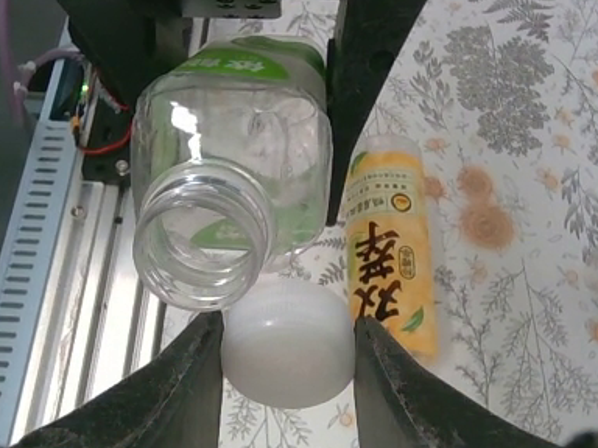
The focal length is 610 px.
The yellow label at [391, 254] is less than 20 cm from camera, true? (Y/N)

N

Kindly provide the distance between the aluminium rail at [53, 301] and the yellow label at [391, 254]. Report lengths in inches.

10.1 in

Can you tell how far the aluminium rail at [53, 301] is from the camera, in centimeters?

46.2 cm

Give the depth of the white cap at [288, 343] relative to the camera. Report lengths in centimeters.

13.5 cm

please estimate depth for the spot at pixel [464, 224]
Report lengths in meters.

0.512 m

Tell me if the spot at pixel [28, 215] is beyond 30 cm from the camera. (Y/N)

Y

